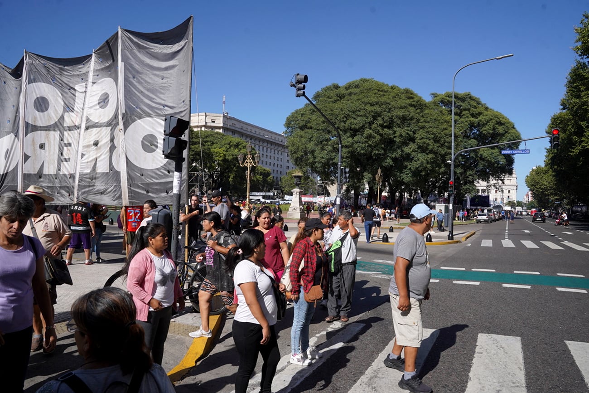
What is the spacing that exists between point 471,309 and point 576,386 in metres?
3.24

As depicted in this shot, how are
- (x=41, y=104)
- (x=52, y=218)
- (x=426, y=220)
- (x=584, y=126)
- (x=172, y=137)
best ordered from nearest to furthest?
(x=426, y=220), (x=52, y=218), (x=172, y=137), (x=41, y=104), (x=584, y=126)

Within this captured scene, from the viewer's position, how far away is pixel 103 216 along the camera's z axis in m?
11.3

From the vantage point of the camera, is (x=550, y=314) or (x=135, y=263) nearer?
(x=135, y=263)

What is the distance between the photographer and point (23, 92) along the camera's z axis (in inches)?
453

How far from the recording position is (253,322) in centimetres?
341

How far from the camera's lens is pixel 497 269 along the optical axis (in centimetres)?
1227

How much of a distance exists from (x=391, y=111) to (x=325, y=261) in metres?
37.6

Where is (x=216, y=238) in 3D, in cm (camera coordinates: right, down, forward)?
(-94, 51, 535)

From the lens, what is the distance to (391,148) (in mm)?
41219

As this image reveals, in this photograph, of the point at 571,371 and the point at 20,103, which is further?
the point at 20,103

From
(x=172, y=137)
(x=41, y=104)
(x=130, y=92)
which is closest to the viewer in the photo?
(x=172, y=137)

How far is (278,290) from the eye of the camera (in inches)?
146

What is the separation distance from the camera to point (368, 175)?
40906 millimetres

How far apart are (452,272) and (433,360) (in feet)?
24.0

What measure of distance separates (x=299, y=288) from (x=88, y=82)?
26.0ft

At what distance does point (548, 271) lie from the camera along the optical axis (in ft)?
39.5

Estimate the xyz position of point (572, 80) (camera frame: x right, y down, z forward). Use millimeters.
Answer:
(21427, -8921, 34062)

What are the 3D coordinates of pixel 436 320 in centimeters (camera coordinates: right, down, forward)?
(218, 190, 678)

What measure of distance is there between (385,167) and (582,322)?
3573cm

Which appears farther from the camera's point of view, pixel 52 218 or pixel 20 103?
pixel 20 103

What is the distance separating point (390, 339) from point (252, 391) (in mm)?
2367

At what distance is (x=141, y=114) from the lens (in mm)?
8977
